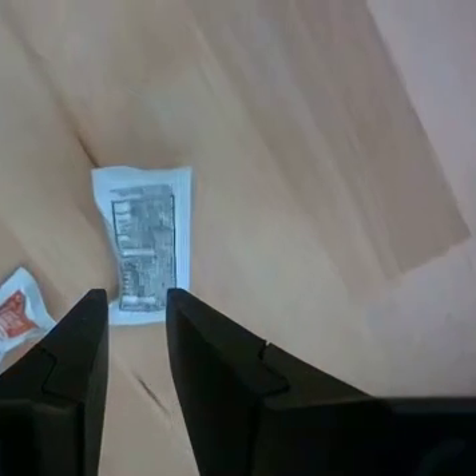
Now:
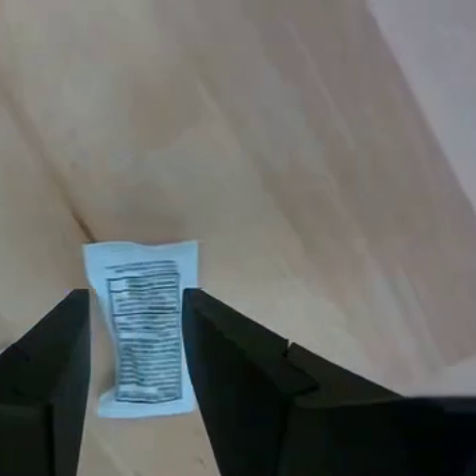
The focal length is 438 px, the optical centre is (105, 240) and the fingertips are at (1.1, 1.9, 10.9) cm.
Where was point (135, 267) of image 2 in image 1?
[136, 191]
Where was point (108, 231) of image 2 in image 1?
[111, 156]
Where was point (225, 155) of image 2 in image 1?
[215, 88]
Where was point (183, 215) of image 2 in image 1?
[178, 142]
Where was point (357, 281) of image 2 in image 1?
[328, 201]
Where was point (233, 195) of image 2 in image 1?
[222, 125]
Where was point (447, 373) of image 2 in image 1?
[401, 279]
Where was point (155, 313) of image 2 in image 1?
[154, 232]
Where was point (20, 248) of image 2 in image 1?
[32, 172]
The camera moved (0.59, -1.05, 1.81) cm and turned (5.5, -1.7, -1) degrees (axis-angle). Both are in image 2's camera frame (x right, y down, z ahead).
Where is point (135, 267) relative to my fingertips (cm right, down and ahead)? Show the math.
Match in image 1: (136, 191)
Lens distortion: small
Without the rotation = (136, 191) rotated by (-5.5, 1.7, 1) degrees = (149, 234)
Shift in y = 234 − 267 = -33 px
Pixels from centre = 234 − 240 = -6 px
Depth = (focal length × move down − pixels from centre × move ahead) ÷ shift = (438 × (-1.05) − (-6) × 1.81) ÷ (-33) = (-459.9 − (-10.86)) ÷ (-33) = -449.04 ÷ (-33) = 13.6 cm
Right of the camera = (x − centre x) × depth ÷ focal length = (135 − 105) × 13.6 ÷ 438 = 0.9 cm
Down from the camera = (y − centre y) × depth ÷ focal length = (267 − 240) × 13.6 ÷ 438 = 0.8 cm
Offset = (right, down, depth) − fingertips = (0.9, 0.8, 13.6) − (1.1, 1.9, 10.9) = (-0.2, -1.1, 2.7) cm
Between the fingers? no
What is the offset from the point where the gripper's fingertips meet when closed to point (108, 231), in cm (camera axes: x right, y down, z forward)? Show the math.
Match in image 1: (111, 156)
Lens distortion: small
Without the rotation = (111, 156) rotated by (-5.5, 1.7, 1) degrees = (125, 199)
Shift in y = 199 − 231 = -32 px
Pixels from centre = 199 − 240 = -41 px
Depth = (focal length × move down − pixels from centre × move ahead) ÷ shift = (438 × (-1.05) − (-41) × 1.81) ÷ (-32) = (-459.9 − (-74.21)) ÷ (-32) = -385.69 ÷ (-32) = 12.1 cm
Right of the camera = (x − centre x) × depth ÷ focal length = (108 − 105) × 12.1 ÷ 438 = 0.1 cm
Down from the camera = (y − centre y) × depth ÷ focal length = (231 − 240) × 12.1 ÷ 438 = -0.2 cm
Offset = (right, down, depth) − fingertips = (0.1, -0.2, 12.1) − (1.1, 1.9, 10.9) = (-1.0, -2.1, 1.2) cm
Between the fingers? no
